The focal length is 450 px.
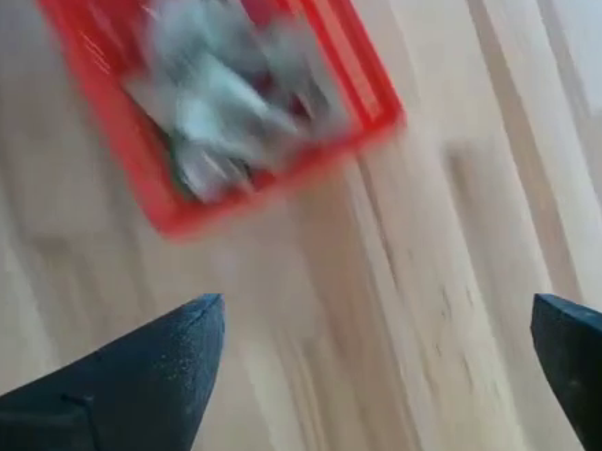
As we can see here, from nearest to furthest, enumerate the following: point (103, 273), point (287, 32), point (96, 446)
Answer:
1. point (96, 446)
2. point (287, 32)
3. point (103, 273)

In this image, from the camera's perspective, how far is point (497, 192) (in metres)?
0.246

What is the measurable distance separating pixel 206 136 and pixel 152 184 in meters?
0.046

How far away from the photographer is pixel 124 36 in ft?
0.777

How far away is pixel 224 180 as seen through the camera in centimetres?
22.0

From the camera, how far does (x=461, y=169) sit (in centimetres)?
24.6

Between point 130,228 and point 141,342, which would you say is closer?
point 141,342

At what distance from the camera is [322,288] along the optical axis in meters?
0.238

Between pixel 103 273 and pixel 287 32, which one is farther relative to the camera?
pixel 103 273

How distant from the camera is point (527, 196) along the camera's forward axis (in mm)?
247

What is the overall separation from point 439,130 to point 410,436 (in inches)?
6.72

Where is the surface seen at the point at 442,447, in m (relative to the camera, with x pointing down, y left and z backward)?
(0.123, -0.078, -0.237)

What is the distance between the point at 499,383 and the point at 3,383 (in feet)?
0.843

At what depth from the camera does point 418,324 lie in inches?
9.44

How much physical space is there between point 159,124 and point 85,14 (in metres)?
0.068

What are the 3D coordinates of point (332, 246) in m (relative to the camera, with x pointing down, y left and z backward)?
(0.011, -0.017, -0.239)

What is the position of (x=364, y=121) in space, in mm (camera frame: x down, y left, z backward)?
(-57, -35, -241)

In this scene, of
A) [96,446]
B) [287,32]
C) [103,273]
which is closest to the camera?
[96,446]

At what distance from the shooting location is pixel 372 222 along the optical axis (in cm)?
24.1

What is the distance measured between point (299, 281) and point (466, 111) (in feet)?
0.443

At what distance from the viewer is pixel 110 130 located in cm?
23.5

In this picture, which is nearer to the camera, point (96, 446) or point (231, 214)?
point (96, 446)

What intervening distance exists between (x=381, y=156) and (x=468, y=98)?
62 millimetres
